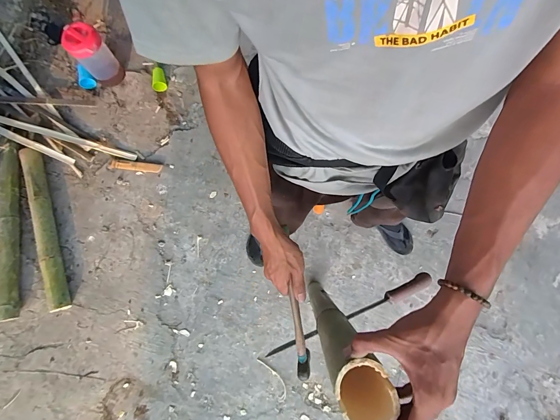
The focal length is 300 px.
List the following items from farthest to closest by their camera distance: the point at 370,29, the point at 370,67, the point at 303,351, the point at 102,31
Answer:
the point at 102,31 > the point at 303,351 > the point at 370,67 > the point at 370,29

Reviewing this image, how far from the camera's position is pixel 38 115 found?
1604 millimetres

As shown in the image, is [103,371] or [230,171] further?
[103,371]

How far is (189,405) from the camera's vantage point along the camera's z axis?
129.4 centimetres

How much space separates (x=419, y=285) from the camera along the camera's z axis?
0.70m

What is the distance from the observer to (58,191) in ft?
4.98

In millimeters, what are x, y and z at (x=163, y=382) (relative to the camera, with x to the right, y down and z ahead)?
(-508, 750, 1318)

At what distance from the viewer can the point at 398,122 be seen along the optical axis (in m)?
0.33

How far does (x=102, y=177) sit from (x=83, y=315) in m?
0.67

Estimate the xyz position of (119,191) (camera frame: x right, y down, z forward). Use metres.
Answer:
(-0.799, -0.091, 1.511)

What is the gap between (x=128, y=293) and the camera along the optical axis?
1.41 meters

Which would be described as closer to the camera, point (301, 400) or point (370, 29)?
point (370, 29)

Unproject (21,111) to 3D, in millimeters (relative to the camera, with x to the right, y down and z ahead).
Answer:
(-1348, -512, 1583)

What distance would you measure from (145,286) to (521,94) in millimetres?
1481

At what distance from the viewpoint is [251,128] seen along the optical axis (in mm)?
436

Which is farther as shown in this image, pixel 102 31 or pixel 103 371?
pixel 102 31

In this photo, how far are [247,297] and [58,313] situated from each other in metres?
0.86

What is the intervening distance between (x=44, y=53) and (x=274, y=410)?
7.206 ft

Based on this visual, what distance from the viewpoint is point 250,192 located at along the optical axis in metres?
0.46

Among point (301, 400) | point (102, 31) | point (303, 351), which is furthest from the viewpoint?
point (102, 31)

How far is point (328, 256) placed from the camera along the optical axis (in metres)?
1.41

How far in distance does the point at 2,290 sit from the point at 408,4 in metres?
1.81

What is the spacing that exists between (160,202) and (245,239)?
1.555 ft
